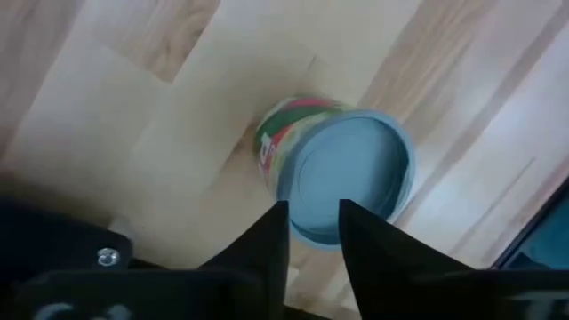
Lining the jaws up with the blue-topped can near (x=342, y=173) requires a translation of 1.4 cm to the right and 0.9 cm up.
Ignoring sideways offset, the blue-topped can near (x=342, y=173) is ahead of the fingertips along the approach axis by 1.8 cm.
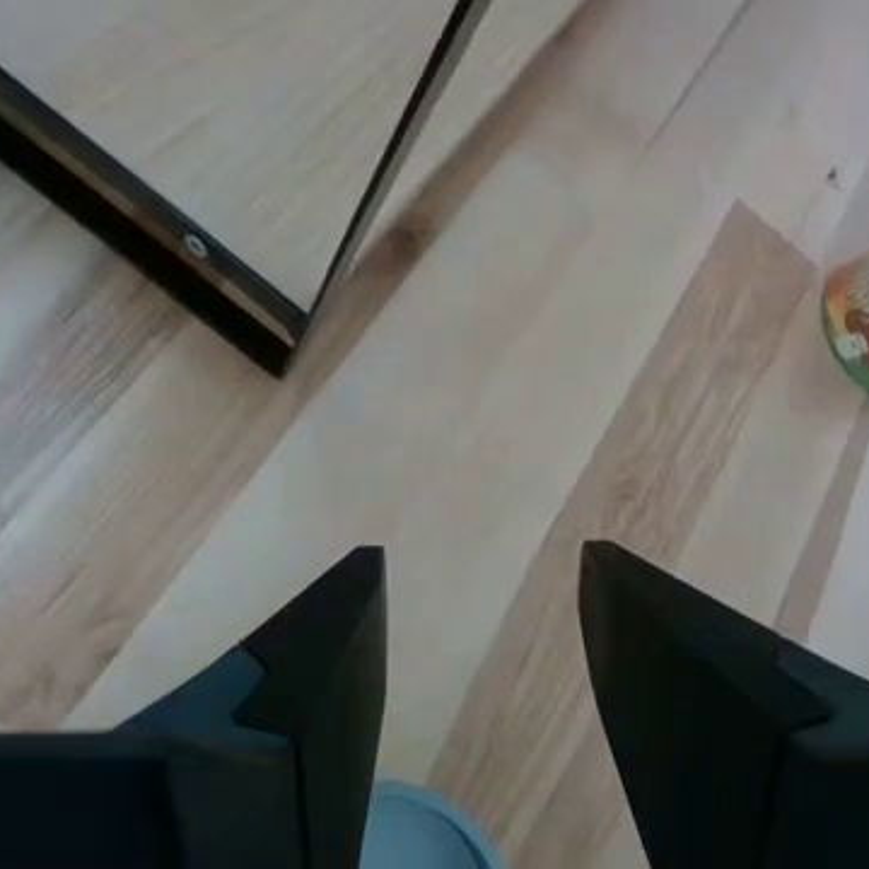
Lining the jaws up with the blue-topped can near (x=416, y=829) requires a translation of 0.9 cm to the left and 8.2 cm down.
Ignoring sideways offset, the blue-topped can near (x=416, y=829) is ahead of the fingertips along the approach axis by 3.4 cm.
